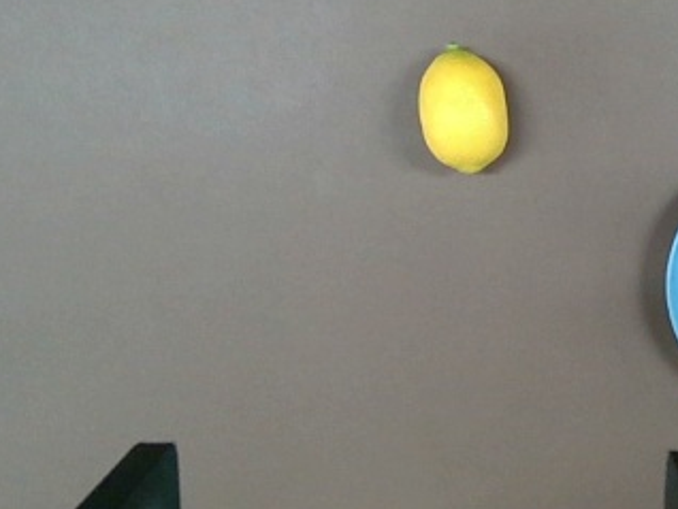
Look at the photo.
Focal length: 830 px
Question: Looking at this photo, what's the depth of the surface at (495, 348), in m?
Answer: 0.643 metres or so.

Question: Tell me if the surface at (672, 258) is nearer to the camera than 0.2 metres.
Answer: No.

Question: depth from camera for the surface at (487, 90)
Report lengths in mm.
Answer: 557 millimetres or so.

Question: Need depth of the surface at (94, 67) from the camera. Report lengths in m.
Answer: It's roughly 0.659 metres from the lens.

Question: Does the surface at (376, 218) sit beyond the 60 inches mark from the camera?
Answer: No.

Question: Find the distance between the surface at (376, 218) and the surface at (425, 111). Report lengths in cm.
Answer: Best guess: 10.4 centimetres.

